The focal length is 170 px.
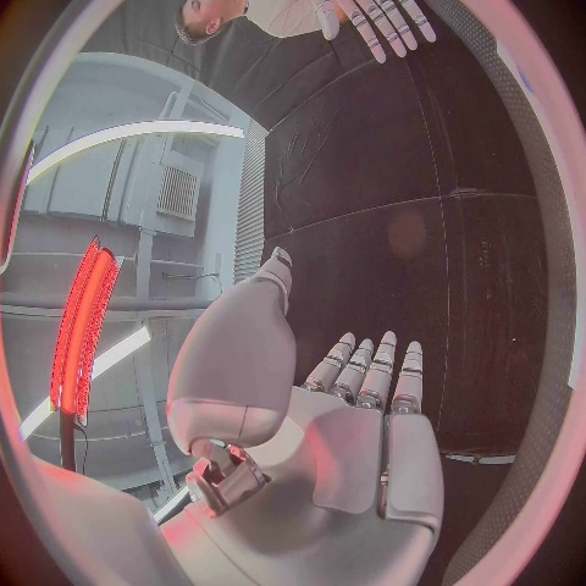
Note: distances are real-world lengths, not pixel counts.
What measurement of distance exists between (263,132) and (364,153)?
3.222 ft

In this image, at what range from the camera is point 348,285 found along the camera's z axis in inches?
26.05

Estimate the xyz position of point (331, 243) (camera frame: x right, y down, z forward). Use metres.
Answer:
(0.161, -0.186, 0.719)

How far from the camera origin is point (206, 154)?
180.7 cm

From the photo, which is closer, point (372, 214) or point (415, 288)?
point (415, 288)

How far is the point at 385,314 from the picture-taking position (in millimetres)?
558

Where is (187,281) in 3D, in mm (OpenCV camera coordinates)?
(-1519, -155, 2029)

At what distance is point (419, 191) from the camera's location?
470 mm

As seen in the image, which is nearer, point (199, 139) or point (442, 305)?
point (442, 305)

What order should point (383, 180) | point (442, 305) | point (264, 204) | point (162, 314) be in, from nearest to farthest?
1. point (442, 305)
2. point (383, 180)
3. point (264, 204)
4. point (162, 314)

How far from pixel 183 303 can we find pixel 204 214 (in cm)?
99.3

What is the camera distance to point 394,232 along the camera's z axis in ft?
1.759

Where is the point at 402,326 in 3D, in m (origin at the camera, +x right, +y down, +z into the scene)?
(0.380, 0.090, 0.514)

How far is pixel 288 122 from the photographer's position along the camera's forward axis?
2.921 ft

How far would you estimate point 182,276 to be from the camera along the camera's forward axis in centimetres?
195.6

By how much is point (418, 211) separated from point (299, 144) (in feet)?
2.419

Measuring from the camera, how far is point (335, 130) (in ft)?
2.239

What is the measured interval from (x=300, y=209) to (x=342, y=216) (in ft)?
0.884

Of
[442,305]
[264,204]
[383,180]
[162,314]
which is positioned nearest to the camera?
[442,305]

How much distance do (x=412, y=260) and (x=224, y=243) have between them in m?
1.620

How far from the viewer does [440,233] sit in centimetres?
42.2

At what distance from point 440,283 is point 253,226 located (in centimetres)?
120.7

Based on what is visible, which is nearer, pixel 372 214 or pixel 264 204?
pixel 372 214
